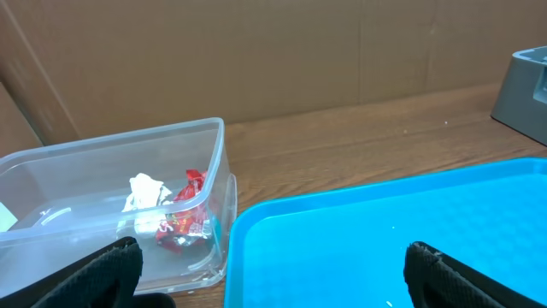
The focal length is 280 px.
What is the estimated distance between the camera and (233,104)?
1.981 ft

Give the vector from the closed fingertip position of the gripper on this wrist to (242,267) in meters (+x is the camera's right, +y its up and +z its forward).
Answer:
(-0.032, -0.081, 0.188)

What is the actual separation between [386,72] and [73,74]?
2.128ft

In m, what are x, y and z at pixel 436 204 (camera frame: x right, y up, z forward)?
(0.187, -0.058, 0.319)

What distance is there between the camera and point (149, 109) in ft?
1.981

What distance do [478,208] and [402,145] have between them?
0.157 m

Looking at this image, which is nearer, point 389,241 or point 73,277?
point 73,277

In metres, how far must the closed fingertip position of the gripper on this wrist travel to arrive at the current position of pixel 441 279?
0.051

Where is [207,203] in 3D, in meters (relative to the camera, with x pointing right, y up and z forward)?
(-0.058, -0.041, 0.239)

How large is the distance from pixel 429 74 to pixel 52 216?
0.729 metres

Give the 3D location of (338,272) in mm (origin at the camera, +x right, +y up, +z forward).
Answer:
(60, -112, 264)

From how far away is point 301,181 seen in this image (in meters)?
0.403

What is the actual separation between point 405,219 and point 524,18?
532 millimetres

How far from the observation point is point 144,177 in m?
0.344

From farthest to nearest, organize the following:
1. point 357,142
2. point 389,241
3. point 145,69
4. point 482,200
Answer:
point 145,69 → point 357,142 → point 482,200 → point 389,241

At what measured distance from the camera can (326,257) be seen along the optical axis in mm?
280

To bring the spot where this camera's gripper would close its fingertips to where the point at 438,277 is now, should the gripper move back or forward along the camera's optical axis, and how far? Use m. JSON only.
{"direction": "back", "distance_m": 0.018}

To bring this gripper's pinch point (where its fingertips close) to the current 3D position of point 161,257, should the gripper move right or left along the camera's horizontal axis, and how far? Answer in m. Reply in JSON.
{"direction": "left", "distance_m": 0.105}

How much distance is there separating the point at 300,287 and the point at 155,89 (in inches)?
19.67

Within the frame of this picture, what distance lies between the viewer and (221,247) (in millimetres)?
283

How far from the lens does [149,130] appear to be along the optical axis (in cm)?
38.0

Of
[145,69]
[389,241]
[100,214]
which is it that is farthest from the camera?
[145,69]

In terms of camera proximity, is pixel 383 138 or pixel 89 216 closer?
pixel 89 216

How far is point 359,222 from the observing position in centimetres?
31.3

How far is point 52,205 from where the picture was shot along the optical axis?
420 millimetres

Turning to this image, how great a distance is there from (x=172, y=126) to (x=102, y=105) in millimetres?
326

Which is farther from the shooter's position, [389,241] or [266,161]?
[266,161]
